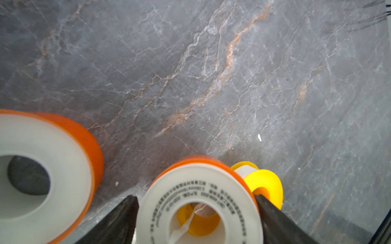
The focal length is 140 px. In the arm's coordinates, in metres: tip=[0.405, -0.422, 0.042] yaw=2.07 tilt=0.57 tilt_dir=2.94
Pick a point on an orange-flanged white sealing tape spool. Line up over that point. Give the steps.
Orange-flanged white sealing tape spool: at (198, 186)
Going straight down, the gripper lands at: (181, 181)
Gap right in the picture ≈ -0.006 m (measured in the arm's xy plane; from this camera angle, the point appears right of the landing spot)
Gap up in the picture ≈ 0.019 m (measured in the arm's xy plane; from this camera angle, the point appears below the landing spot)
Picture right, in the arm's axes = (cos(yaw), sin(yaw)) = (cos(2.07), sin(2.07)) = (-0.479, 0.878)
Picture up, in the arm's axes = (-sin(yaw), cos(yaw)) = (-0.878, -0.479)
Move = gap right * picture right + gap up * picture up = -0.006 * (-0.479, 0.878) + 0.019 * (-0.878, -0.479) = (-0.014, -0.014) m
New position = tip + move = (0.405, -0.422) + (-0.014, -0.014) = (0.391, -0.436) m
Distance to move = sqrt((-0.014)^2 + (-0.014)^2) = 0.01980 m
Lined up before moving (within 0.02 m)? 0.01980 < 0.02, so yes
